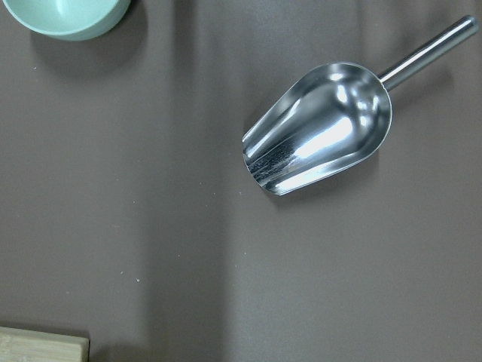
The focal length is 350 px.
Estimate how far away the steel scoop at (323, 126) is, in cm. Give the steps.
Physical size ≈ 20.2 cm
Edge pixels: (257, 181), (429, 40)
Apparent size = sqrt((429 - 257)^2 + (181 - 40)^2) = 222 px
Depth = focal length * physical size / apparent size = 350 * 20.2 / 222 = 31.8 cm
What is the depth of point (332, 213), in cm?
35.6
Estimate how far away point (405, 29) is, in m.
0.358
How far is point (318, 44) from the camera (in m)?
0.364
